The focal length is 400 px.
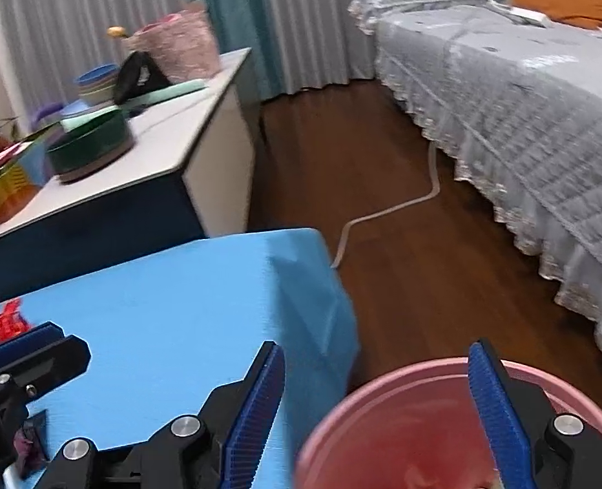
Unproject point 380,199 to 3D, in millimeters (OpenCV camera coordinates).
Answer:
(220, -126, 1083)

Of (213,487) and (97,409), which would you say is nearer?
(213,487)

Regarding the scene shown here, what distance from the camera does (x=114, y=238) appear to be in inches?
18.71

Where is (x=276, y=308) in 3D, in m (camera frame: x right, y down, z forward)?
(-0.023, 0.059, 0.364)

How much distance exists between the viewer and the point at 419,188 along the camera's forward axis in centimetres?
107.7

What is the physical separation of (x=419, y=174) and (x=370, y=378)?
0.717 meters

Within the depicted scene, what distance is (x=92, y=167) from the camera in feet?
1.671

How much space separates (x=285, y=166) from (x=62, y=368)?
4.287 feet

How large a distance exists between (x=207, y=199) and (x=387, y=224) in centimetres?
56.4

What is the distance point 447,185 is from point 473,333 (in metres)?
0.536

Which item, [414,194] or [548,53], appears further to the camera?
[414,194]

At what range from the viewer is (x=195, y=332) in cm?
35.5

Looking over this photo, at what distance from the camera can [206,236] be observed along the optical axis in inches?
19.76

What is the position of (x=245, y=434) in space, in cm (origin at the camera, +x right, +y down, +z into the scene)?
(-1.4, 4.3, 8.3)

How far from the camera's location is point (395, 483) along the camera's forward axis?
1.197ft

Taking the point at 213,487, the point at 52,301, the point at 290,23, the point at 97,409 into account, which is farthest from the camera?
the point at 290,23

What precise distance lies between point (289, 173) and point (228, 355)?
108.1 cm

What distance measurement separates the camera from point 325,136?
1.561m

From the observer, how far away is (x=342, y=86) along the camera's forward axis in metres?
2.174

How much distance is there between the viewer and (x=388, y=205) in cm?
104.6

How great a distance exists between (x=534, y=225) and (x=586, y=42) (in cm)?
47.2

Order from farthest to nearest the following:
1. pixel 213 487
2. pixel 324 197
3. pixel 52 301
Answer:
pixel 324 197 → pixel 52 301 → pixel 213 487

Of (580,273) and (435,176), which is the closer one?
(580,273)
